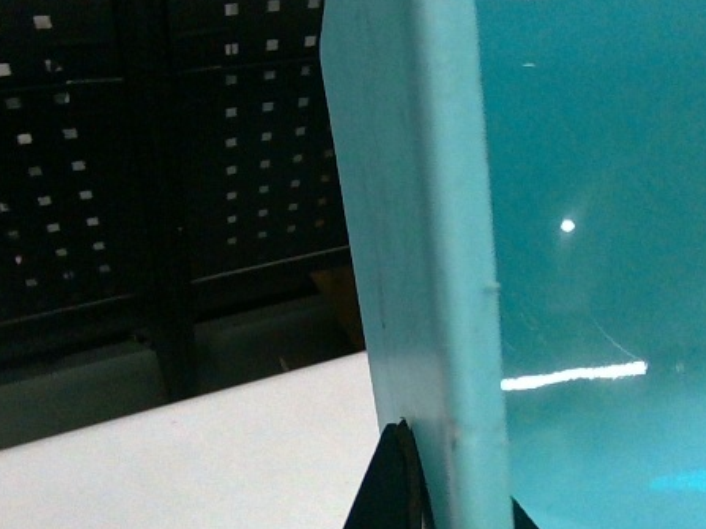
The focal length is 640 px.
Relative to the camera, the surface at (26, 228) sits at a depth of 0.621 m.
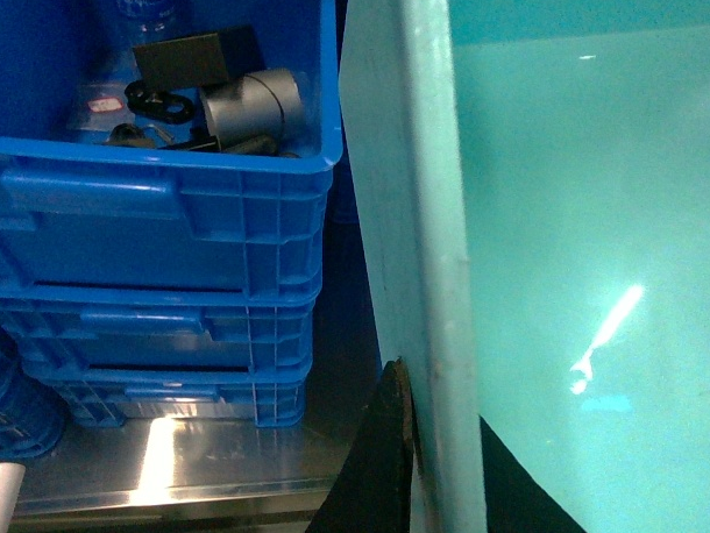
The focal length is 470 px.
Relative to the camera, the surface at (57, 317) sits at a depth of 0.439 m.
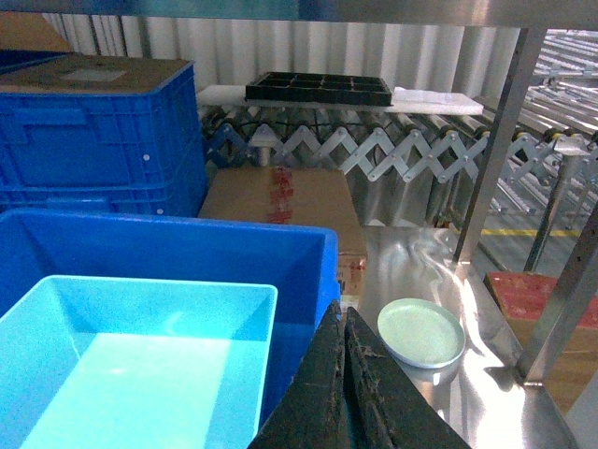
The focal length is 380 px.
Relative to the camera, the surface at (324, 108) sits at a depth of 1.195 m.
